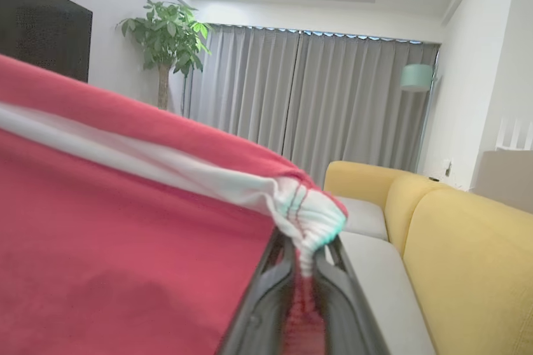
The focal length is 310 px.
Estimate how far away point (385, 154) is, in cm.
366.6
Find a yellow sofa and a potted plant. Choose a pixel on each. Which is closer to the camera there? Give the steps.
Yellow sofa: at (530, 284), depth ≈ 53.3 cm
Potted plant: at (167, 36), depth ≈ 304.1 cm
Compare the depths: 53.3 < 304.1
Closer: yellow sofa
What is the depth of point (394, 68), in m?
3.512
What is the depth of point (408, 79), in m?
2.988
